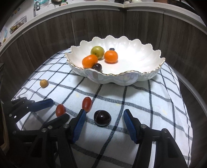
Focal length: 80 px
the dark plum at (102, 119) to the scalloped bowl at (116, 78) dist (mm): 67
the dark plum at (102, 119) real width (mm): 28
